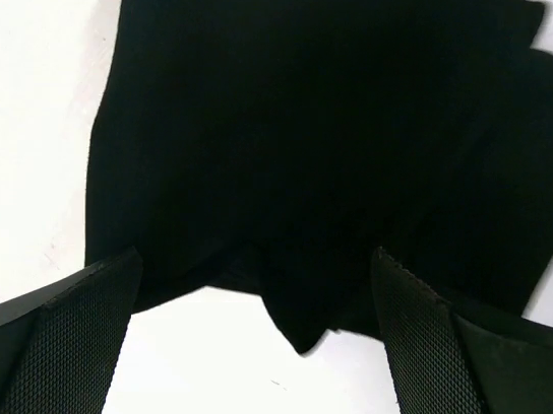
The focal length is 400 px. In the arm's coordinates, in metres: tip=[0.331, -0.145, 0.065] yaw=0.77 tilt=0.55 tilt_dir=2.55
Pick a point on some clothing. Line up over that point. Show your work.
Clothing: pixel (304, 116)
Where the gripper would land: (268, 214)
Offset right in the picture ≈ 0.015 m
Offset up in the picture ≈ 0.045 m
Picture right, in the arm's axes = (cos(yaw), sin(yaw)) = (cos(0.77), sin(0.77)) = (0.718, 0.696)
Picture up, in the arm's axes = (-sin(yaw), cos(yaw)) = (-0.696, 0.718)
Move = offset right × picture right + offset up × picture up = 0.015 × (0.718, 0.696) + 0.045 × (-0.696, 0.718) = (-0.021, 0.043) m
Target = tip + move = (0.331, -0.145) + (-0.021, 0.043) = (0.310, -0.102) m
Distance to move = √((-0.021)² + 0.043²) = 0.048 m
Lined up before moving (within 0.02 m)? 0.048 ≥ 0.02, so no
